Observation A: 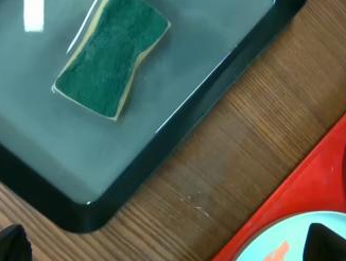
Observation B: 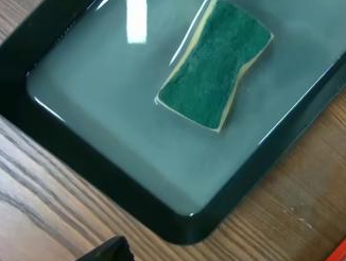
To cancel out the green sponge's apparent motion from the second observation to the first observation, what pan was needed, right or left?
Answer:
left
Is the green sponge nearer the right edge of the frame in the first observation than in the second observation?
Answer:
no
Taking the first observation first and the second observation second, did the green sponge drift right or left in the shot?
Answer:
right
